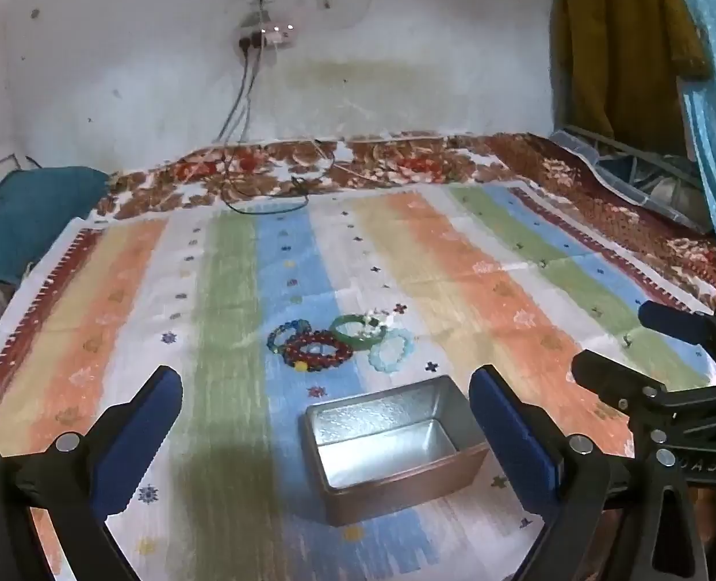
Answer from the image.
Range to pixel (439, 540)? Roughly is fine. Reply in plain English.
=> From the viewpoint of this photo, pixel (439, 540) is 235 millimetres away.
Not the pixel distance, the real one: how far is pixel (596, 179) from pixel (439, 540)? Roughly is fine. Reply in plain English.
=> The segment joining pixel (596, 179) and pixel (439, 540) has a length of 1270 millimetres.
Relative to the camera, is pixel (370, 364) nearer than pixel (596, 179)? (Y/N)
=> Y
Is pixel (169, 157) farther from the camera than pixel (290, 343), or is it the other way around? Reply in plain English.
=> Between pixel (290, 343) and pixel (169, 157), the one that lies farther from the camera is pixel (169, 157).
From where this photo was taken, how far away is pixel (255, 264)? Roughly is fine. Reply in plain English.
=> From the lens, pixel (255, 264) is about 610 millimetres away.
